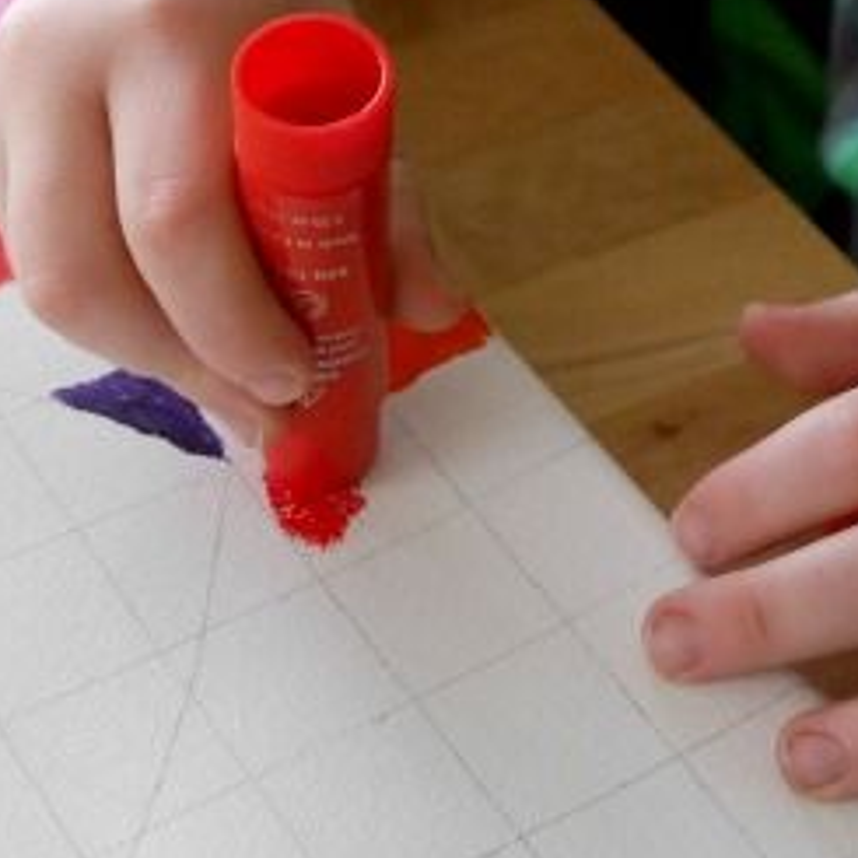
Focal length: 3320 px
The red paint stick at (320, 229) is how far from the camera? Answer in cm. Roughly 52.3 cm.
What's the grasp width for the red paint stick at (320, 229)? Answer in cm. Roughly 2.1 cm.
